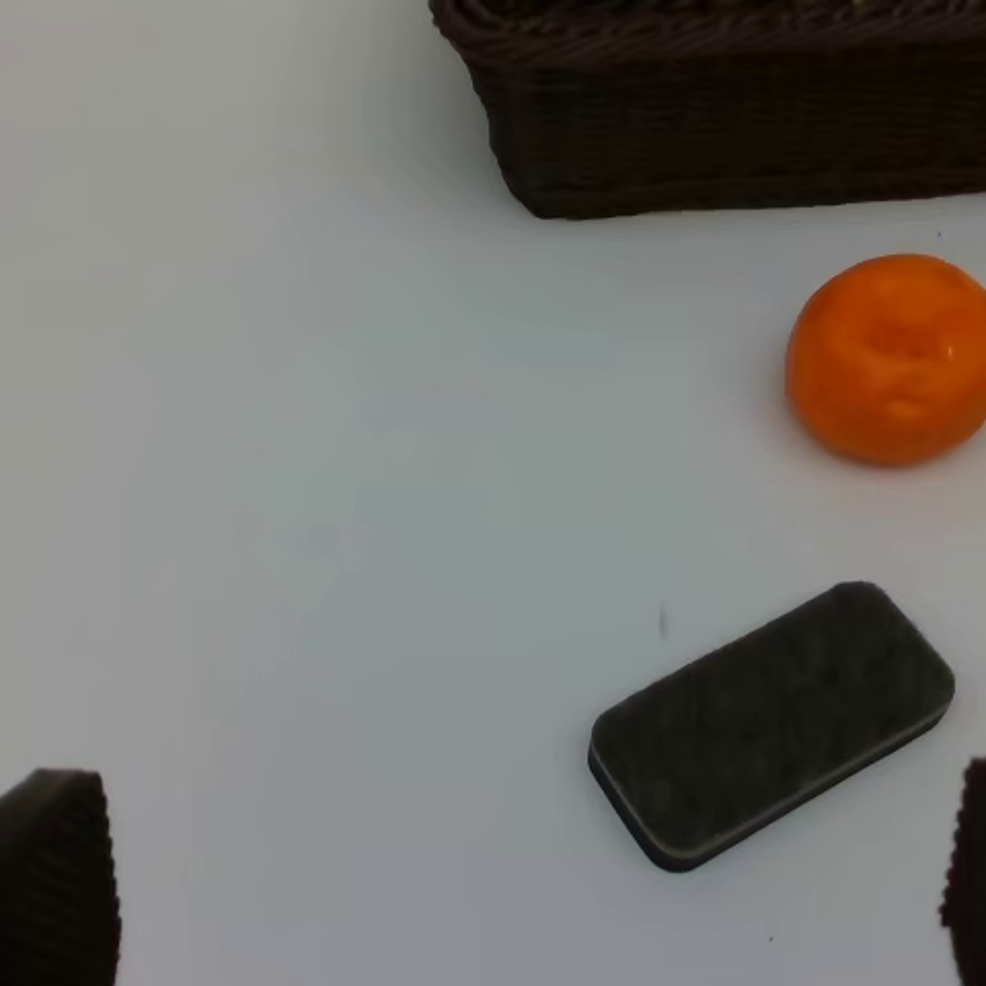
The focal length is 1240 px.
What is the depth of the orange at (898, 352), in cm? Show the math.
Actual span ≈ 7.4 cm
Edge pixels: (898, 255), (898, 465)
Apparent span = 465 - 255 = 210 px
Depth = focal length × actual span / apparent span = 1240 × 7.4 / 210 = 43.7 cm
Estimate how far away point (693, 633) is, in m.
0.414
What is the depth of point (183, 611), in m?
0.418
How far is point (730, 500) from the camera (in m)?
0.444
